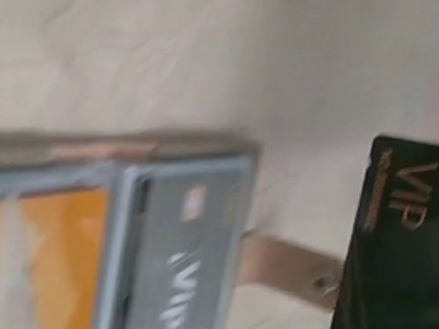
How far away from the viewer does the grey VIP card at <172, 280> sit? Give it in millimeters.
226 mm.

How far does pixel <206, 225> sit from the grey VIP card at <172, 280>? Give it in millimeters.
23 mm.

Along the viewing direction, how far away is pixel <415, 181>? Give it in millimeters.
201 mm.

Of pixel <206, 225> and the orange card at <14, 316>, which is a longer way from the camera?
Pixel <206, 225>.

What is the depth value of pixel <108, 157>? Give it in millimeters.
203 mm.

